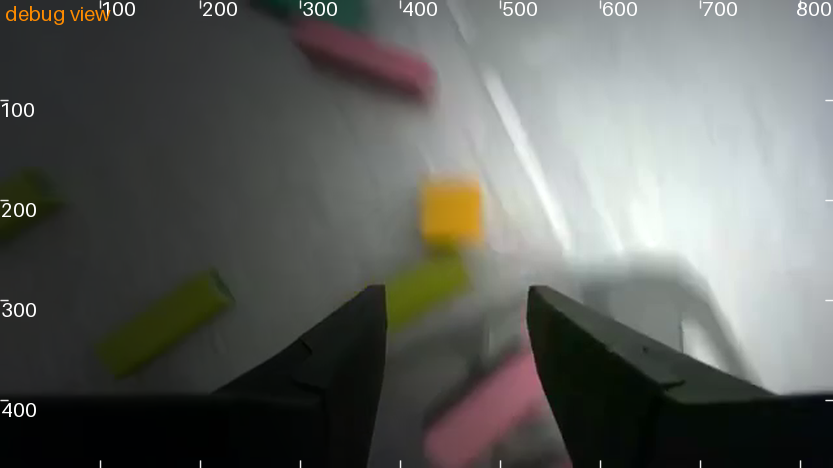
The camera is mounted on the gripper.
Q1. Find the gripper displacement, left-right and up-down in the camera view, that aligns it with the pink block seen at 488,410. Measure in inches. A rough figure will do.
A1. Right: 1 in and down: 4 in.

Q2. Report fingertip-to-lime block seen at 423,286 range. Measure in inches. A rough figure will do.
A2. Approx. 5 in.

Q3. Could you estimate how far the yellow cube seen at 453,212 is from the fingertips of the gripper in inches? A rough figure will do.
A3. Approx. 4 in.

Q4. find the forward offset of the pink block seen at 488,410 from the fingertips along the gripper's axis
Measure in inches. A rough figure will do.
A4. Approx. 3 in.

